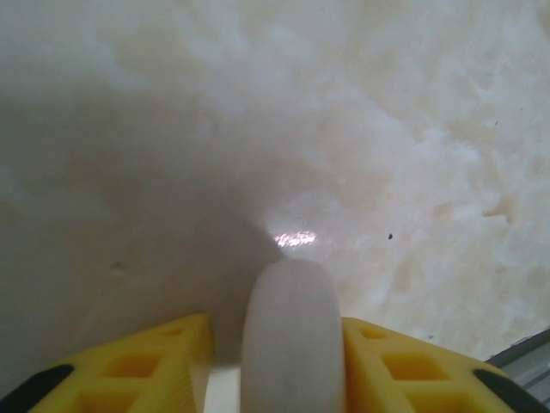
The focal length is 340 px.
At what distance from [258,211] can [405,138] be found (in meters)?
0.06

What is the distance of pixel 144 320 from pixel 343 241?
0.207ft

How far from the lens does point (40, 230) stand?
0.228 ft

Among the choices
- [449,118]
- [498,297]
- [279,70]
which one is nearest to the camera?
[279,70]

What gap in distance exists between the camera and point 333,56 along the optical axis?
9.1 centimetres

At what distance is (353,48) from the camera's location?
3.68 inches

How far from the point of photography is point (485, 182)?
139mm

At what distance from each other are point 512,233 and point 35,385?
0.616 feet

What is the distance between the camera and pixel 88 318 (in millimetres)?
78

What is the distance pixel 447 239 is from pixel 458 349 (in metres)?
0.07

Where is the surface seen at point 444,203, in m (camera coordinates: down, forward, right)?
(-0.002, 0.130, 0.068)

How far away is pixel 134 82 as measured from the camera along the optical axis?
0.232 ft

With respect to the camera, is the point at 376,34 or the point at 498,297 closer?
the point at 376,34

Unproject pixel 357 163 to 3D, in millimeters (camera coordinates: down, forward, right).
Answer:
(-14, 104, 27)

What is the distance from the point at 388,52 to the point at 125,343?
104mm

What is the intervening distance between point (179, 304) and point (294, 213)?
0.131 feet

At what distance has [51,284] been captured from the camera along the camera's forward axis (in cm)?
7.3

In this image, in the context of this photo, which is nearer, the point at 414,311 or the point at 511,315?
the point at 414,311

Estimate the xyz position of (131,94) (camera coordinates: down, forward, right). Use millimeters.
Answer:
(-24, 71, -29)

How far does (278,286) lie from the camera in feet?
0.23

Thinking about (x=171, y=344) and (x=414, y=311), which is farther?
(x=414, y=311)

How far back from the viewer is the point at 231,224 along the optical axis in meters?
0.09

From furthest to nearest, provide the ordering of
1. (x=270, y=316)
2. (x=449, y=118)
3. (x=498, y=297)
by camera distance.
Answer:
1. (x=498, y=297)
2. (x=449, y=118)
3. (x=270, y=316)
